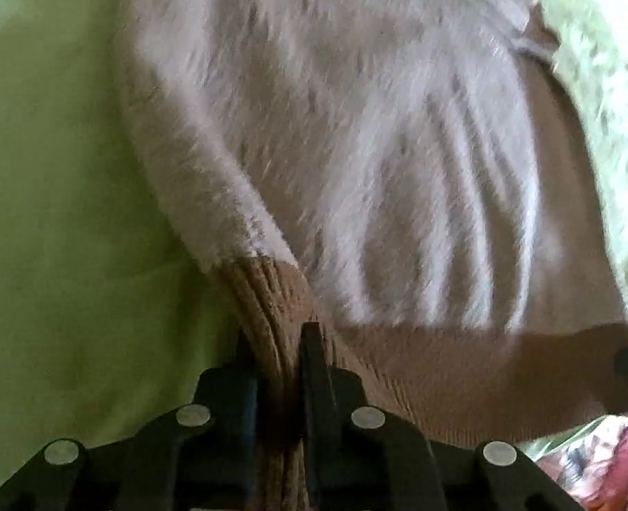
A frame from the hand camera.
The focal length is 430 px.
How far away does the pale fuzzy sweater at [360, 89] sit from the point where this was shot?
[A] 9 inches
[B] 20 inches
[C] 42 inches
[A]
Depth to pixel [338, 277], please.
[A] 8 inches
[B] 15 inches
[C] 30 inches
[A]
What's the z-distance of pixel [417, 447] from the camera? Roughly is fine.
3 inches
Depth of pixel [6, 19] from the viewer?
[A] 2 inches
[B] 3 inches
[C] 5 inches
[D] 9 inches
[C]
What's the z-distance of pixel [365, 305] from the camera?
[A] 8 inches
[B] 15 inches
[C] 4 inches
[A]
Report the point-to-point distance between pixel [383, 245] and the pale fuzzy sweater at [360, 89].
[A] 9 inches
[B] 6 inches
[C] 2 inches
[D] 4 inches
[D]
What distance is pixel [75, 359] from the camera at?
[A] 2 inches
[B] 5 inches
[B]
